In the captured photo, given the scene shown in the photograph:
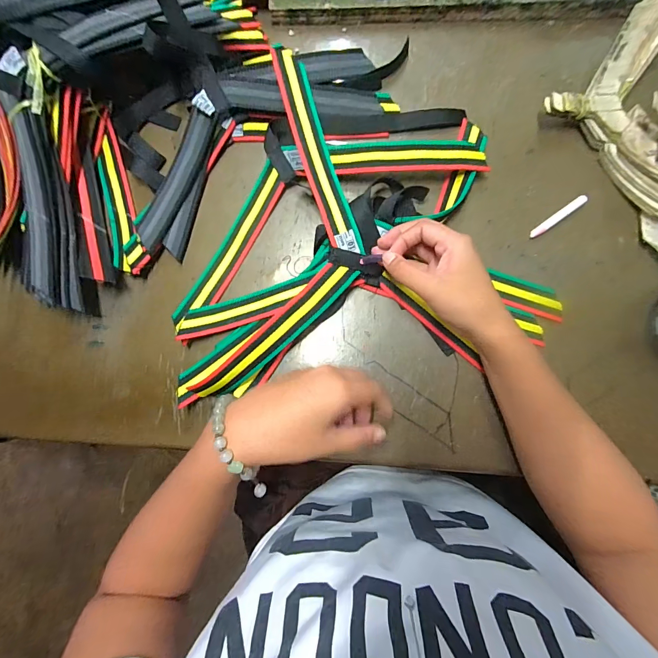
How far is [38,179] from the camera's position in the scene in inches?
12.99

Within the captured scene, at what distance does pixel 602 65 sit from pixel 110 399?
0.610 meters

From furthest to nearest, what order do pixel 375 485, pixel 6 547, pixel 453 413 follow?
pixel 6 547, pixel 375 485, pixel 453 413

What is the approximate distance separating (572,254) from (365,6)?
0.344m

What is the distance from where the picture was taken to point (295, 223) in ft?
1.190

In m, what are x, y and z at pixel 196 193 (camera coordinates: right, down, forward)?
(-0.143, -0.147, 0.370)

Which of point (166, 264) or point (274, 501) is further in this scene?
point (274, 501)

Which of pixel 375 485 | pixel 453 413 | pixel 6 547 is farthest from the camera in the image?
pixel 6 547

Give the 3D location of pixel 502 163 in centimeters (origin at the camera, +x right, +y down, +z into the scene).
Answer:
(18.0, -17.2, 35.3)

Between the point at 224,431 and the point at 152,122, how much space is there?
361 millimetres

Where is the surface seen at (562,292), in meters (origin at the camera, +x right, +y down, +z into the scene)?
(0.238, -0.037, 0.348)

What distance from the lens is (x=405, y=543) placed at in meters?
0.252

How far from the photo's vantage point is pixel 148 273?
14.47 inches

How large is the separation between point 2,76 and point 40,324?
234mm

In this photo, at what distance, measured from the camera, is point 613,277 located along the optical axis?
1.125 feet

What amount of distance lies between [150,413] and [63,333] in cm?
13.1

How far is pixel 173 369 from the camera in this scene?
35.9 cm

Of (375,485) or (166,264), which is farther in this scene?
(375,485)

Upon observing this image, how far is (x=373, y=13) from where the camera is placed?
0.370 m

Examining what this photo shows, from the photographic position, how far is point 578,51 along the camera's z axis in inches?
13.82

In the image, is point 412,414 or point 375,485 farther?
point 375,485

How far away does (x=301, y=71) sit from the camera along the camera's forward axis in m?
0.330

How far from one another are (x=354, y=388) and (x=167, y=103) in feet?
1.232
